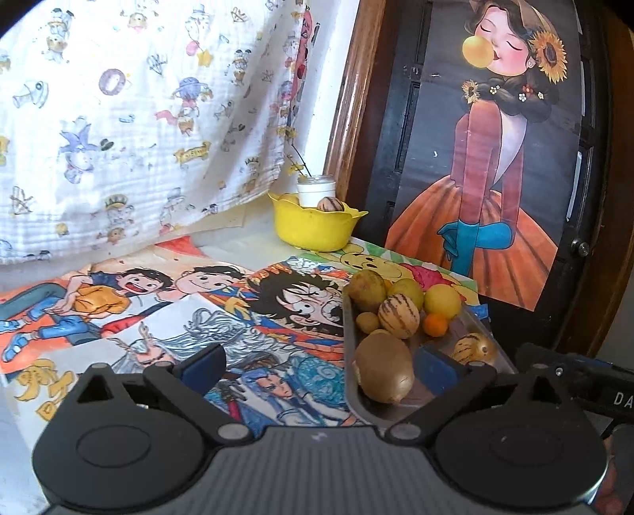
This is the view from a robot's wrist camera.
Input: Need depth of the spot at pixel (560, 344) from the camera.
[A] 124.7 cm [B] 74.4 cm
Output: B
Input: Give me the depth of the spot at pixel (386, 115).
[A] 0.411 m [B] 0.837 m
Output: B
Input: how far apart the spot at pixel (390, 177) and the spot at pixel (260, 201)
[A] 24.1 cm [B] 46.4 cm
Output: B
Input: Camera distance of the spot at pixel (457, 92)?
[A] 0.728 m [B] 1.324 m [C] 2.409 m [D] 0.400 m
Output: A
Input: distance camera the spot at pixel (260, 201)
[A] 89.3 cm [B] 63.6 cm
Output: B
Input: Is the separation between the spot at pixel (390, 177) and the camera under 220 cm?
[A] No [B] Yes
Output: B
